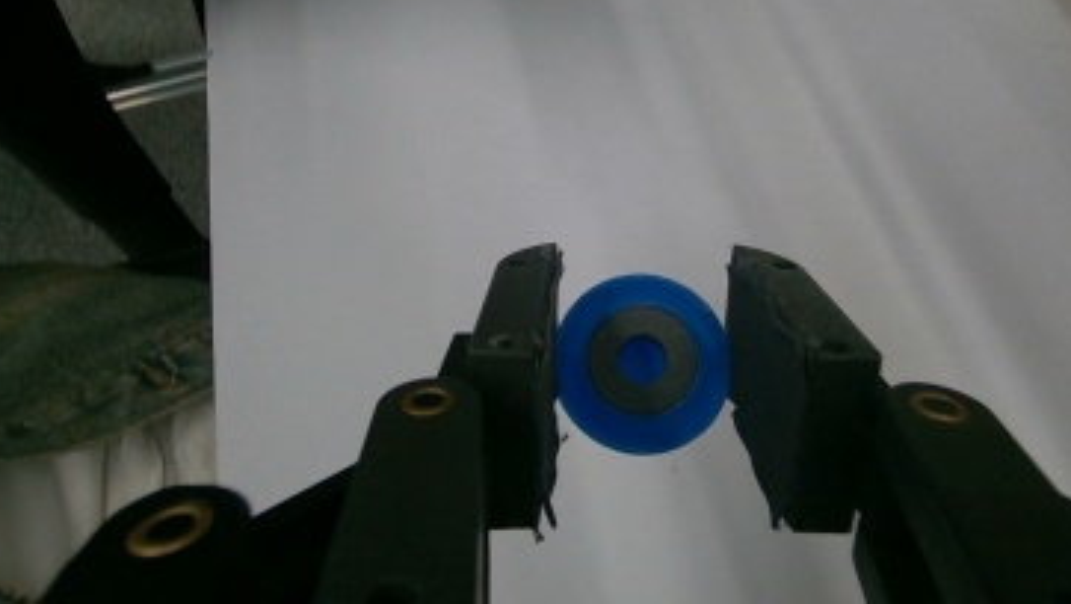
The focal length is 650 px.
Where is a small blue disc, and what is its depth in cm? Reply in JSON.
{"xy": [640, 365], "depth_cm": 8.5}
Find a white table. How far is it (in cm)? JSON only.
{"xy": [545, 72], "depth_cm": 24.7}
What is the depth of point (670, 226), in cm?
21.4
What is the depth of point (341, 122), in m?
0.245
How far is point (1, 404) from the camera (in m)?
0.263
